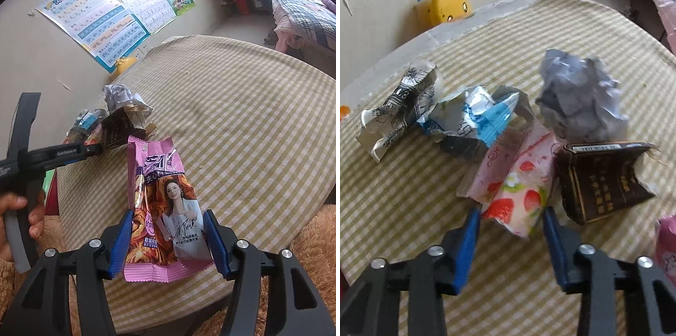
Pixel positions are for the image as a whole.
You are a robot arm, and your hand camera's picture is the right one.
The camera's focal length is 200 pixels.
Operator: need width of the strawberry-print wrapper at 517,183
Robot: 2.9 centimetres
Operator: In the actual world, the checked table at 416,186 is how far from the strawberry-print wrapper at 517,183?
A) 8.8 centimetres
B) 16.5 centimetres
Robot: A)
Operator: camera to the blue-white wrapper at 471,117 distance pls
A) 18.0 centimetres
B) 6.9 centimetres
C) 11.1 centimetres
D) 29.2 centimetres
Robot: C)
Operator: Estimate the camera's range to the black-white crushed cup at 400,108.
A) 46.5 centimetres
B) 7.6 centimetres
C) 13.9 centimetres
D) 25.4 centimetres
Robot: C)
